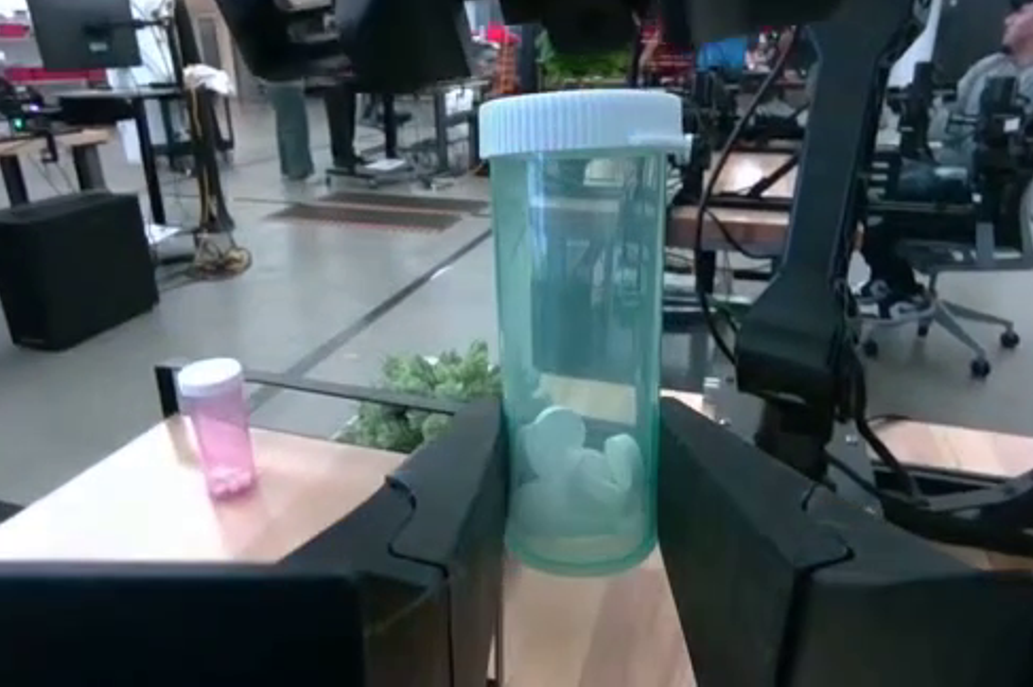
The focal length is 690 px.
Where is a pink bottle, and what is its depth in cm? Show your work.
Position in the image: (208, 378)
Opposite edges: (206, 362), (233, 495)
Apparent size = sqrt((233 - 206)^2 + (495 - 362)^2) = 136 px
Real size: about 6.6 cm
Distance from the camera = focal length * real size / apparent size = 690 * 6.6 / 136 = 33.5 cm
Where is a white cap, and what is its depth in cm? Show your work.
Position in the image: (561, 121)
Opposite edges: (479, 125), (681, 120)
Apparent size = sqrt((681 - 479)^2 + (125 - 120)^2) = 202 px
Real size: about 2.6 cm
Distance from the camera = focal length * real size / apparent size = 690 * 2.6 / 202 = 8.9 cm
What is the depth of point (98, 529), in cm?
30.0
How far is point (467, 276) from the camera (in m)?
3.611
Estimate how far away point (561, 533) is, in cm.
9.4
